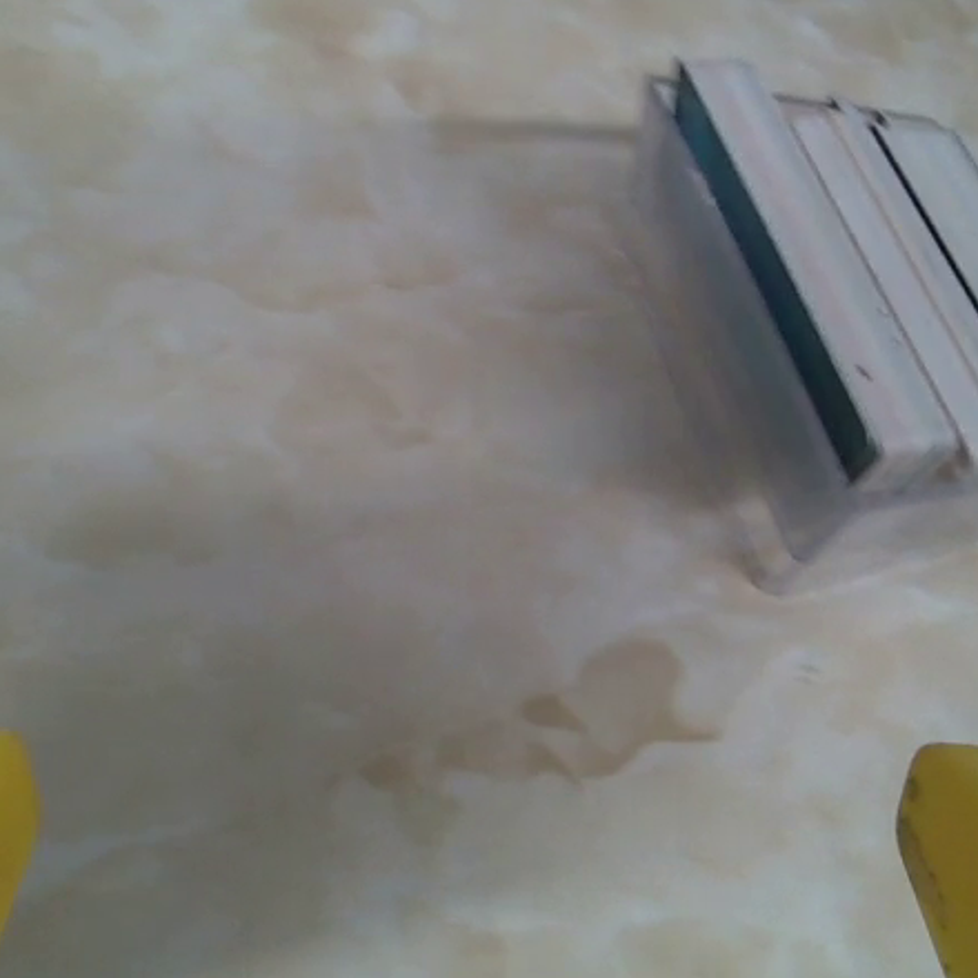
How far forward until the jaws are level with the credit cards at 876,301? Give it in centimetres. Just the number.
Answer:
7.7
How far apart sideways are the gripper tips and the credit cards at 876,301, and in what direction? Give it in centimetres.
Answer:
right by 7.0
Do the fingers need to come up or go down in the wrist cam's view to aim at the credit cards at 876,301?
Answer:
up
